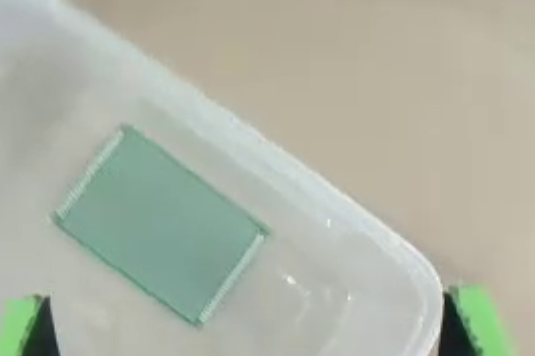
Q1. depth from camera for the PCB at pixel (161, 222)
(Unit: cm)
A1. Roughly 46.2 cm.

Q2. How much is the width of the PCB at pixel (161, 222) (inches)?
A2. Roughly 3.2 in.

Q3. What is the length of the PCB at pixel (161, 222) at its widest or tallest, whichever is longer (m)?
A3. Best guess, 0.116 m.

